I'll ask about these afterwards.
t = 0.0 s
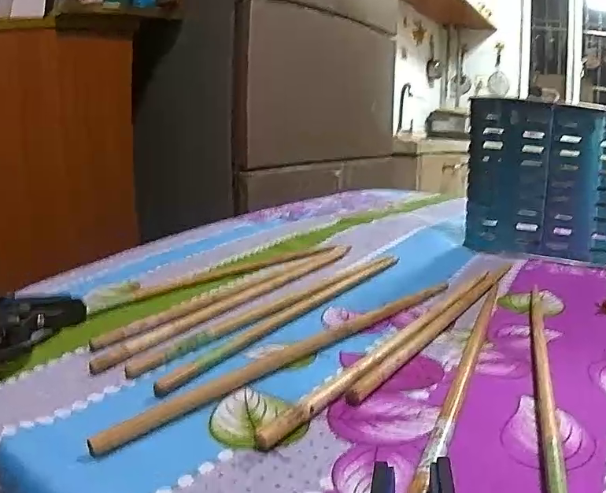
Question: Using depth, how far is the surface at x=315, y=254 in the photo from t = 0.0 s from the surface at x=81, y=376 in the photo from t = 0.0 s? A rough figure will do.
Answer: Estimated: 231 mm.

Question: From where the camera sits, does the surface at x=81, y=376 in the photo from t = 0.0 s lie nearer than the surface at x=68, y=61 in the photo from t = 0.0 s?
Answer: yes

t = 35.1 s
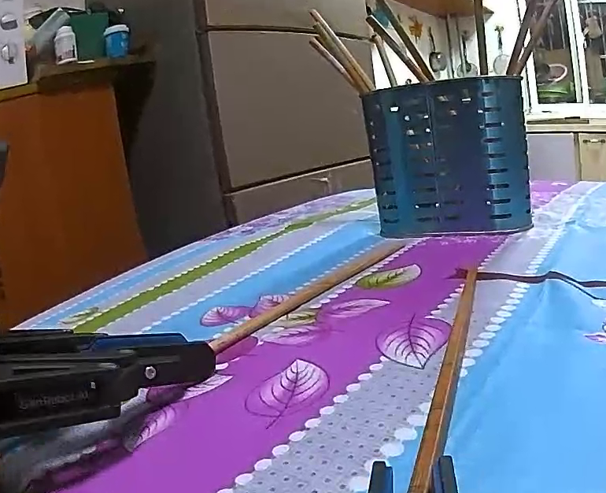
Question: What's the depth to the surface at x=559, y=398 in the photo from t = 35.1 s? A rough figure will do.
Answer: It's 142 mm away.

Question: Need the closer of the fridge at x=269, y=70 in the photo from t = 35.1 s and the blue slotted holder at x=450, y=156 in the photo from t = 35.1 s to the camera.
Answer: Looks like the blue slotted holder.

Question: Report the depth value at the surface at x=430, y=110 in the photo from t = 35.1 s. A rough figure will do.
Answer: Close to 398 mm.

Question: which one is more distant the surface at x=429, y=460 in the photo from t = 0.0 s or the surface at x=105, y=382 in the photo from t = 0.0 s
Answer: That would be the surface at x=105, y=382 in the photo from t = 0.0 s.

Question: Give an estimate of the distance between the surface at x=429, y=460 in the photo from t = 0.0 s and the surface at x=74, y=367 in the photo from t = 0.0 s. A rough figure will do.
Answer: Estimated: 179 mm.

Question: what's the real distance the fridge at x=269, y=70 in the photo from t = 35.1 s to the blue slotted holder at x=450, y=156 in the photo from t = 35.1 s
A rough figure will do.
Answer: I get 730 mm.

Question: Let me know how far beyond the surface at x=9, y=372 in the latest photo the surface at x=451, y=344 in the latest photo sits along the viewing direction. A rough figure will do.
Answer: It's 63 mm farther away.

